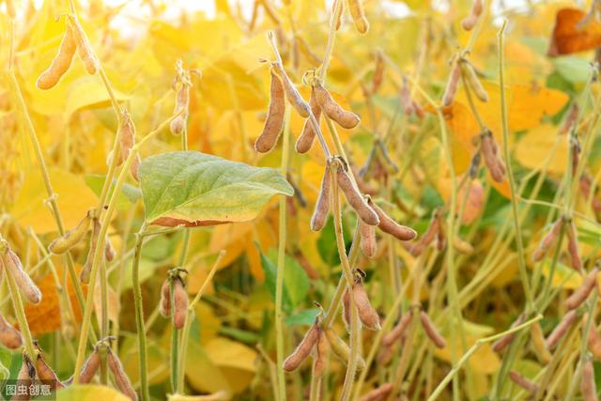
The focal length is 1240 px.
Side to side, the width of the dried brown pod near (272, 116) is about 0.009 m.
In real life, the large green leaf near (206, 189) is about 0.088 m long.
Along its longest axis, the dried brown pod near (272, 116) measures 0.043 m.
Straight-line distance, the plant stem near (509, 172) to the large green leaf near (206, 189): 0.258 m.
From the lens, the large green leaf near (206, 189) is about 0.730 m away.
From the camera's viewpoint, the closer of the dried brown pod near (272, 116) and the plant stem near (509, 172) is the dried brown pod.
